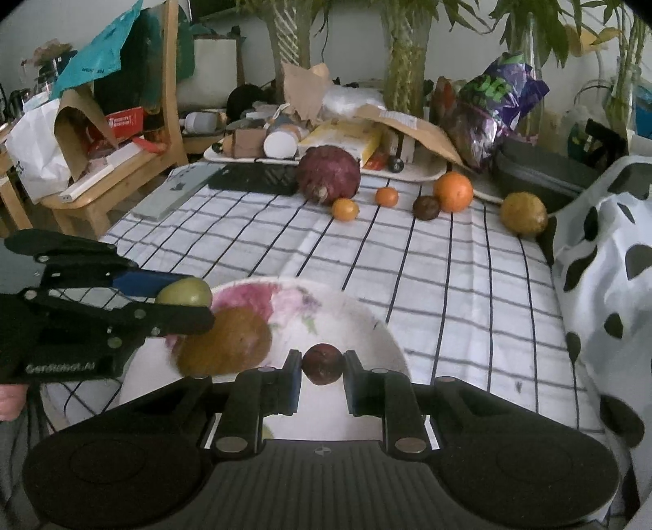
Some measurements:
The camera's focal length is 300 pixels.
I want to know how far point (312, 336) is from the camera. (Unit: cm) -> Roughly 23.4cm
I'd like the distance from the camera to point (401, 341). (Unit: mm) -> Roughly 236mm
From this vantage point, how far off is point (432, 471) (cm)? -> Roughly 4.7cm
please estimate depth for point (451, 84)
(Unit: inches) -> Roughly 25.1in
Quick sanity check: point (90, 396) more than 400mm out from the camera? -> No
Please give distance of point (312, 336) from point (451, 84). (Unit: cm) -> Roughly 78.7cm
